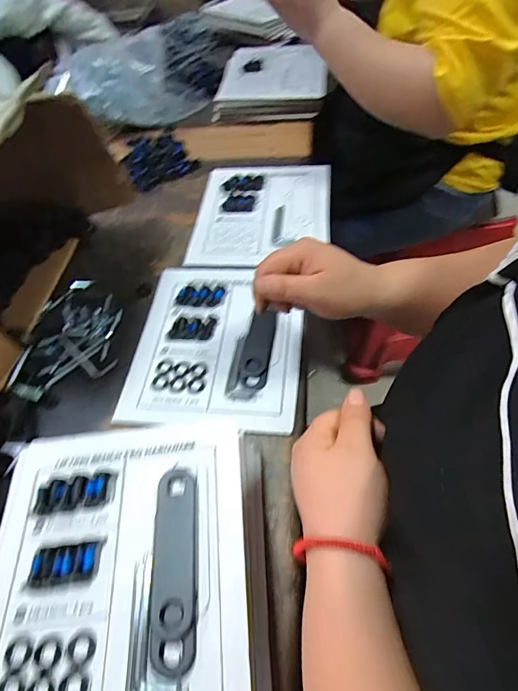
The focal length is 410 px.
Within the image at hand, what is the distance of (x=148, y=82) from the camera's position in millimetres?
721

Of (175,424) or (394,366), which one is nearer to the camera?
(175,424)

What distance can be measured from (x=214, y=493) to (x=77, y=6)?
1004 millimetres

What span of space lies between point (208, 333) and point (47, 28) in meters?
0.817

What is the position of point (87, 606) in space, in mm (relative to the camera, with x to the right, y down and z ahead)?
(-121, 183, 287)

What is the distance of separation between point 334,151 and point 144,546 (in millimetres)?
702

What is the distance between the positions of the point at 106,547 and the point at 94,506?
0.115 ft

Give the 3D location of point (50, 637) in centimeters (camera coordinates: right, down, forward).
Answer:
(-14.2, 19.8, 27.8)

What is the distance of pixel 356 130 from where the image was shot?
29.24 inches

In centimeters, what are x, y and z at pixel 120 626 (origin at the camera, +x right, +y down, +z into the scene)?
(-9.4, 19.1, 27.7)

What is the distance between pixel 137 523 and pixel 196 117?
0.756 metres

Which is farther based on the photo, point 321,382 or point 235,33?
point 321,382

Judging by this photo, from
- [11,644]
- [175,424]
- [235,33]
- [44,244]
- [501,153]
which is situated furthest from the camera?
[235,33]

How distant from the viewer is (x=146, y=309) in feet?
1.768

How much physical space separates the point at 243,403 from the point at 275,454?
6.5cm

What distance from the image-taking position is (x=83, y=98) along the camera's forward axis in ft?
2.432

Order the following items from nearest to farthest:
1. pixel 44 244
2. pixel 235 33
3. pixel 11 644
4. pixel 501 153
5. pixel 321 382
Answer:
pixel 11 644 < pixel 44 244 < pixel 501 153 < pixel 235 33 < pixel 321 382

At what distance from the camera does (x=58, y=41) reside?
0.869m

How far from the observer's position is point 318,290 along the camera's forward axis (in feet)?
1.144

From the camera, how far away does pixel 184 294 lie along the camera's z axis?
1.698 ft

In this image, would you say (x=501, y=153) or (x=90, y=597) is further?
(x=501, y=153)

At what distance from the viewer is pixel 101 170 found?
0.562m

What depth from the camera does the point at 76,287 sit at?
1.802 ft
